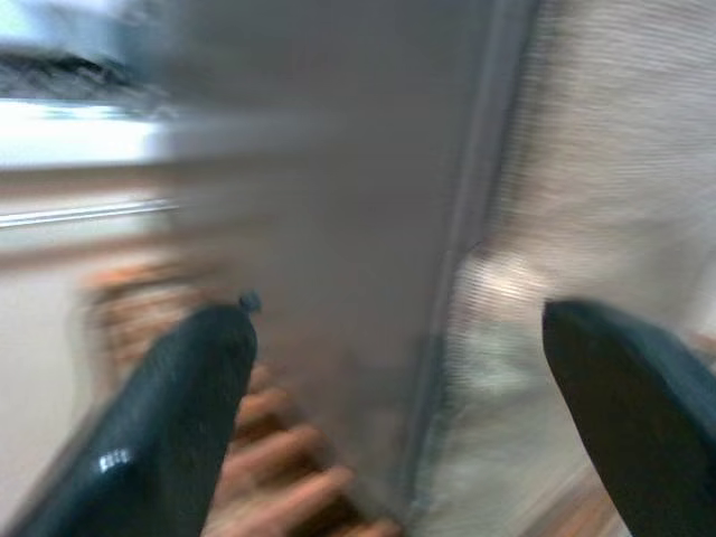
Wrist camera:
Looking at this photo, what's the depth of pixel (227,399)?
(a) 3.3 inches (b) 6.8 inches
a
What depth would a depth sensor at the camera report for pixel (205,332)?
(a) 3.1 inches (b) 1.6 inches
a
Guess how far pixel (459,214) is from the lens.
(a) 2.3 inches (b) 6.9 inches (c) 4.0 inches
b
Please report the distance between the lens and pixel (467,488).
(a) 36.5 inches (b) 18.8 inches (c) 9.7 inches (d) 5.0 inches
c
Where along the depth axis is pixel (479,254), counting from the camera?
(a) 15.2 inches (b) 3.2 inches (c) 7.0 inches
c
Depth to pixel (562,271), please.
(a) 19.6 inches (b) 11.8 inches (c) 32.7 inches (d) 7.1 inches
d
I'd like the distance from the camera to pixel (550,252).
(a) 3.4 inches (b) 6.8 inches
b
